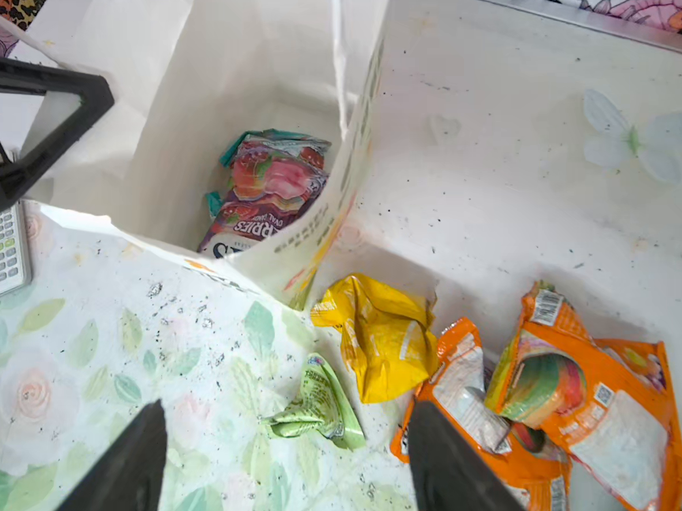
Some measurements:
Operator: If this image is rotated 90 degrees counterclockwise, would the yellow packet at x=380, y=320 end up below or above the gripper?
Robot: Above
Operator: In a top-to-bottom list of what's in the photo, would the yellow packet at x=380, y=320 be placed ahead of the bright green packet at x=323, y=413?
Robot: Yes
